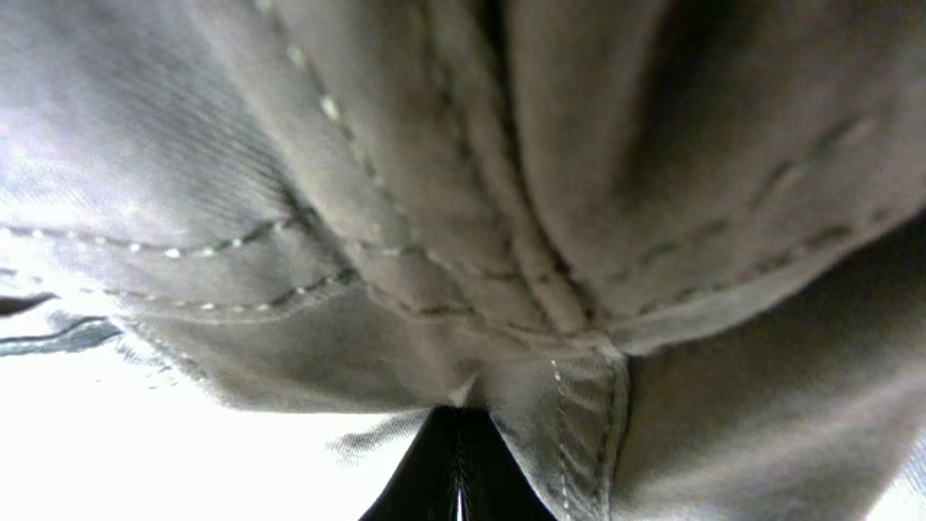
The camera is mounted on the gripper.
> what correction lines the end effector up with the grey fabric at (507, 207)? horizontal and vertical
7 mm to the right and 50 mm up, then it's aligned.
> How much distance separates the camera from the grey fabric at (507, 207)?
Approximately 65 mm.
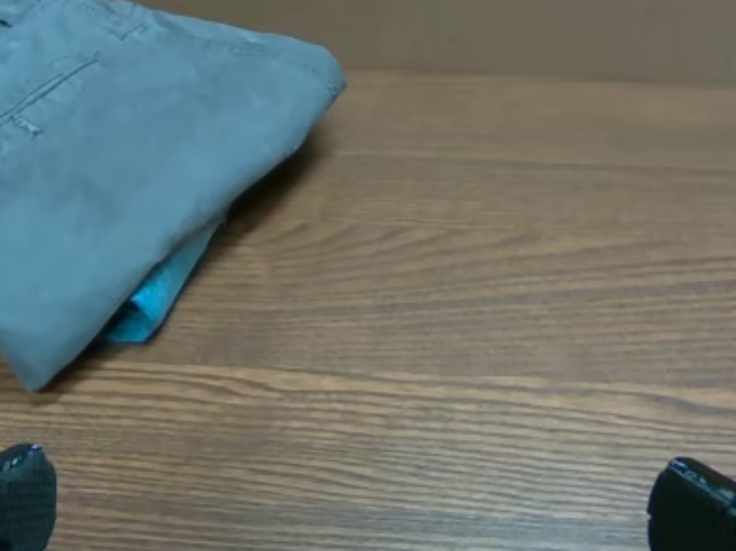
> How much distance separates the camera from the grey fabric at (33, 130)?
Approximately 339 mm.
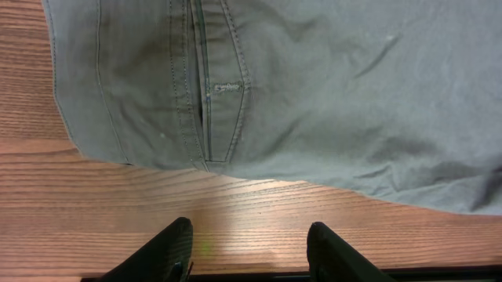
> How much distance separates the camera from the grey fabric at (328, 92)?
Approximately 215 mm.
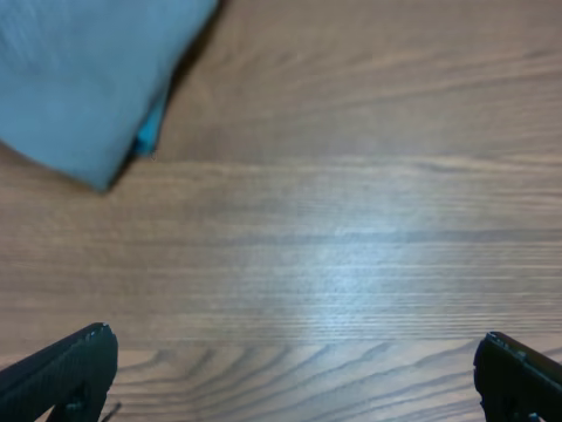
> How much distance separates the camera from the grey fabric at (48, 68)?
Approximately 294 mm.
